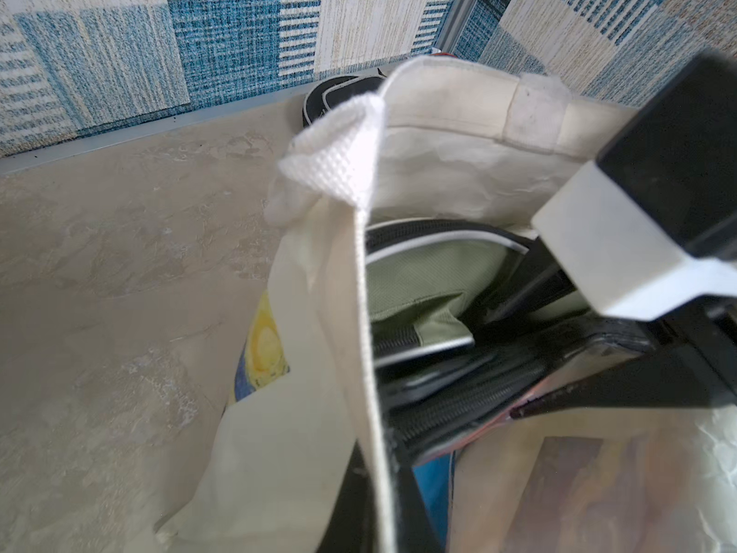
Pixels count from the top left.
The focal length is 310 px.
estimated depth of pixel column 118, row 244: 31.6 centimeters
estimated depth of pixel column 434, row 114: 12.1 centimeters
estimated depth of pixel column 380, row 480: 6.5 centimeters
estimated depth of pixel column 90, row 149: 35.7 centimeters
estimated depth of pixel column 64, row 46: 30.5 centimeters
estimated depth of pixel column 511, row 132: 12.8 centimeters
